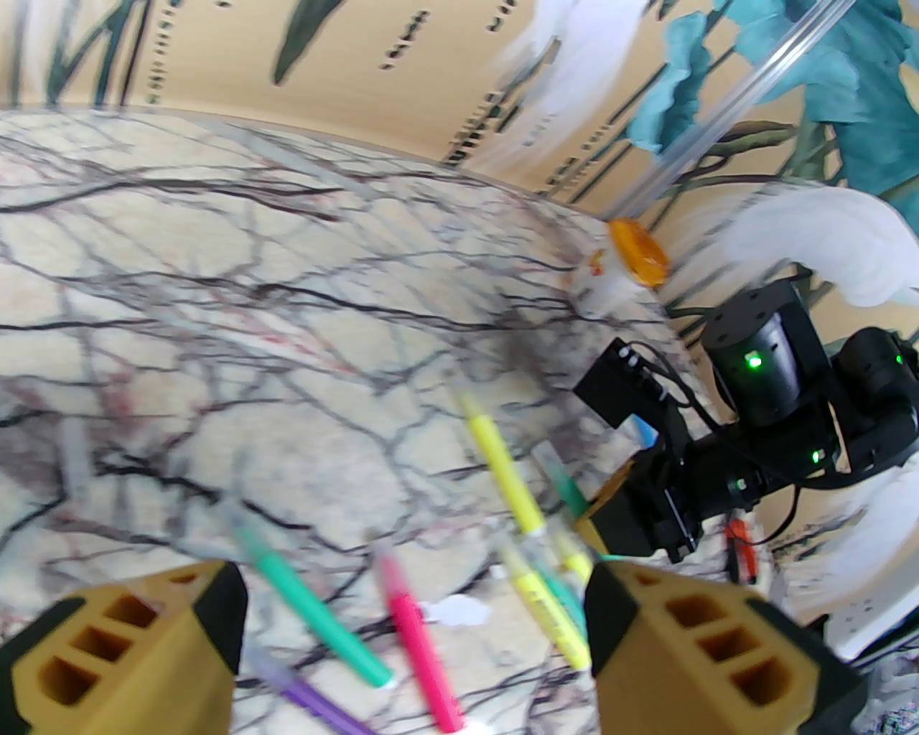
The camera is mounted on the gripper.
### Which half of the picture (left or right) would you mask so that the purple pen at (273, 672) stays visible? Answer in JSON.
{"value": "right"}

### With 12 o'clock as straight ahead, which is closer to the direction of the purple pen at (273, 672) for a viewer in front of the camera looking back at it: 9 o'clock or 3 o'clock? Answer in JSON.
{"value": "3 o'clock"}

